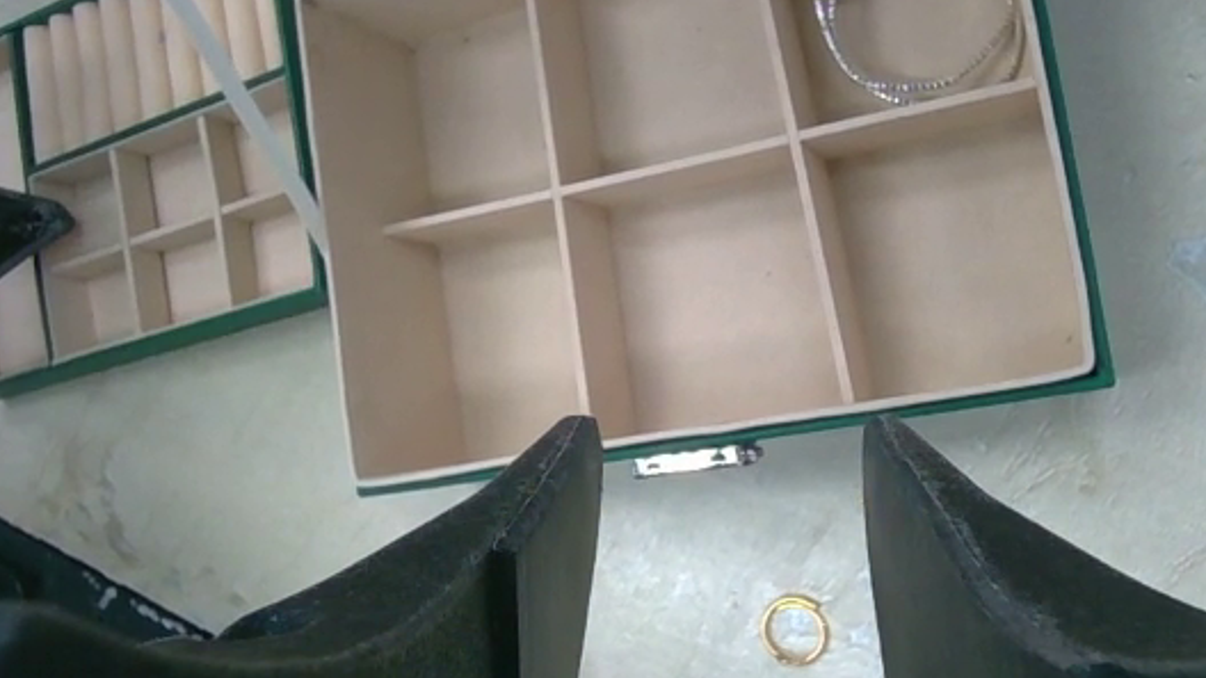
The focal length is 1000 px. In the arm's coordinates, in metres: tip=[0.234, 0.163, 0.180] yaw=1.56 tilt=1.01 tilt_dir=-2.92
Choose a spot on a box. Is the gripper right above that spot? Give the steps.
Box: pixel (670, 243)
Where the gripper would land: (927, 420)
Error right in the image ~ -0.085 m
Error up in the image ~ 0.060 m
Image right, in the arm's axes = (cos(yaw), sin(yaw)) = (cos(1.56), sin(1.56)) = (0.011, 1.000)
Image up, in the arm's axes = (-sin(yaw), cos(yaw)) = (-1.000, 0.011)
Move = error right * image right + error up * image up = -0.085 * (0.011, 1.000) + 0.060 * (-1.000, 0.011) = (-0.061, -0.084) m
Target = tip + move = (0.234, 0.163) + (-0.061, -0.084) = (0.173, 0.079) m
Length of the move = sqrt((-0.061)**2 + (-0.084)**2) = 0.104 m
Lined up (within 0.02 m)? 0.104 >= 0.02, so no
